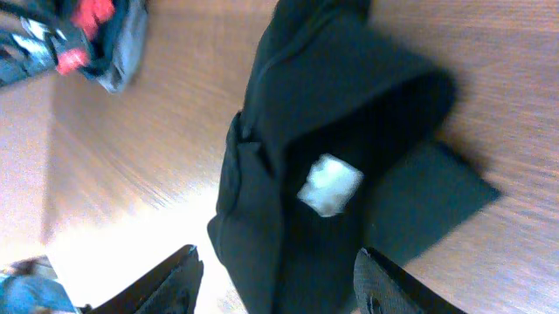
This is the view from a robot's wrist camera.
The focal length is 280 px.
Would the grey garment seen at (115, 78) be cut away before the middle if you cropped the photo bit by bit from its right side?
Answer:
no
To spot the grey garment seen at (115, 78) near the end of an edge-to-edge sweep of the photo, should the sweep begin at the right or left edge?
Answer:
right
